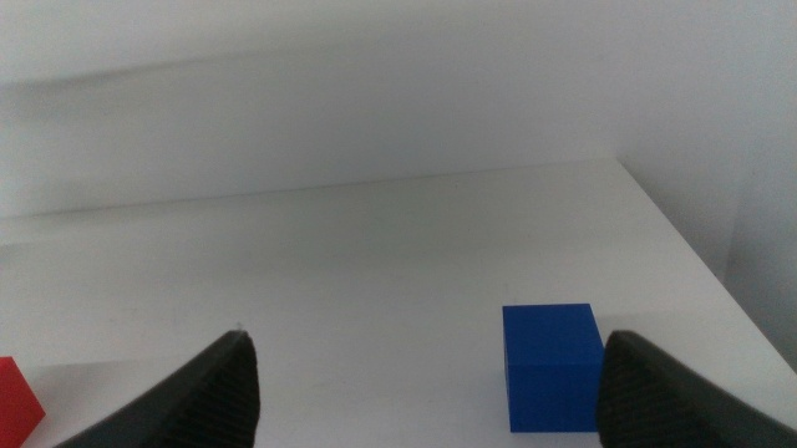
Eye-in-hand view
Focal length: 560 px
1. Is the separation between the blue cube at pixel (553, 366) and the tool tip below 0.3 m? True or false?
True.
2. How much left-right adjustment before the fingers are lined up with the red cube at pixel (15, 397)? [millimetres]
I'd say 241 mm to the left.
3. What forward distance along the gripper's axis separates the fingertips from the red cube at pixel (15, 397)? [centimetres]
18.4 cm.
